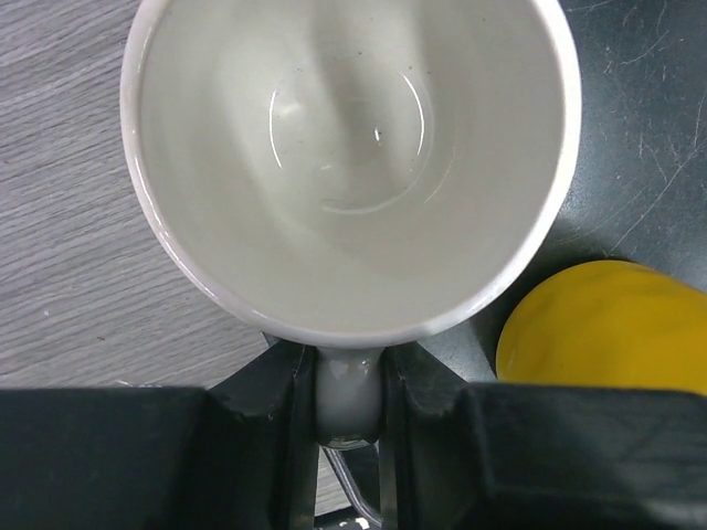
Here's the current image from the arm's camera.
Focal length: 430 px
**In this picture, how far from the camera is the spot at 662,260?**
18.0 centimetres

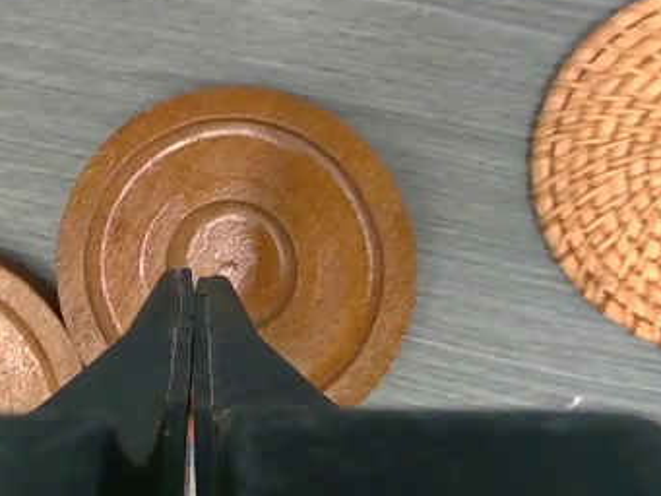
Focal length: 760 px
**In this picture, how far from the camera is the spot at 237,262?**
23.0 centimetres

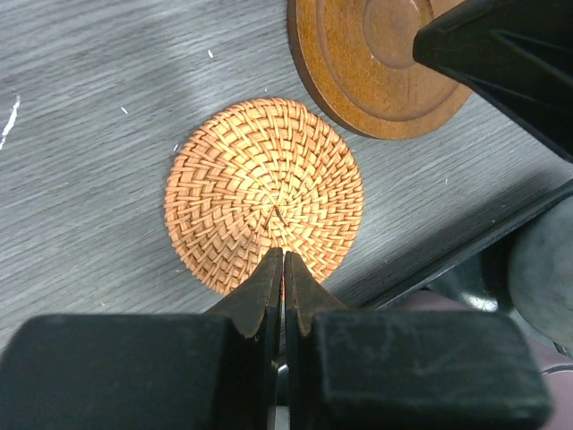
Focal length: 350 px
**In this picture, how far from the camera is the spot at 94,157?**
14.2 centimetres

